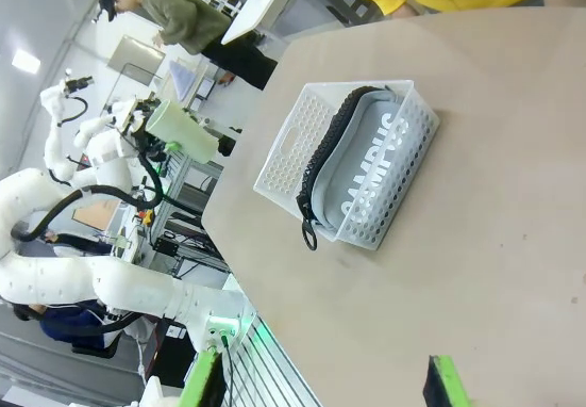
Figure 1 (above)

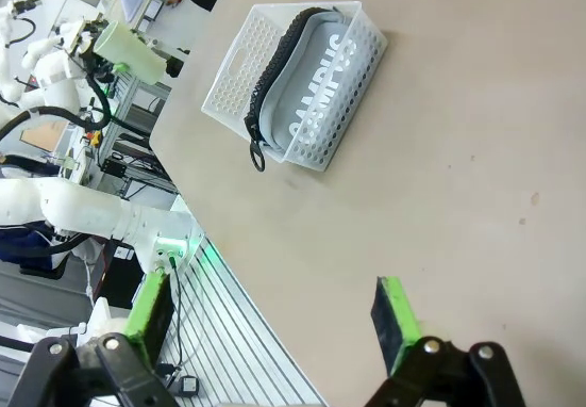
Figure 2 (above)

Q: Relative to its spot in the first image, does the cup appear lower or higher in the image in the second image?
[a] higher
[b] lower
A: a
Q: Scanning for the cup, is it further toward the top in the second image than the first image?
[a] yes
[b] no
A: a
